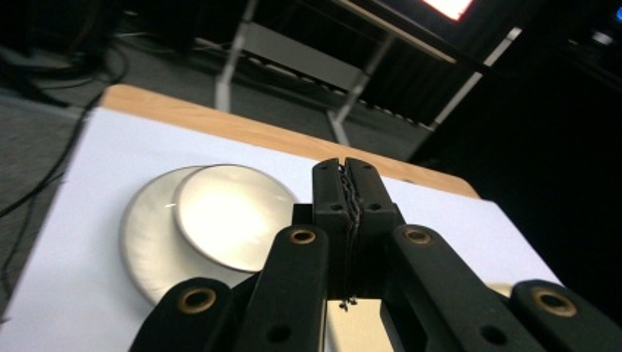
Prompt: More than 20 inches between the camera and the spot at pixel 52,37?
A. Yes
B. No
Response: A

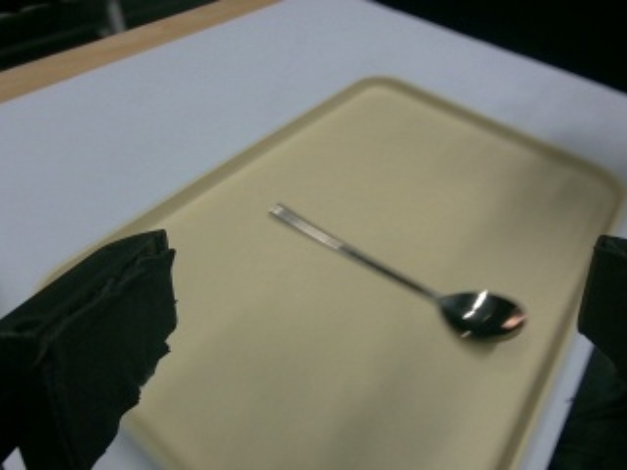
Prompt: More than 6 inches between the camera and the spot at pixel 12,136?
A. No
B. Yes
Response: B

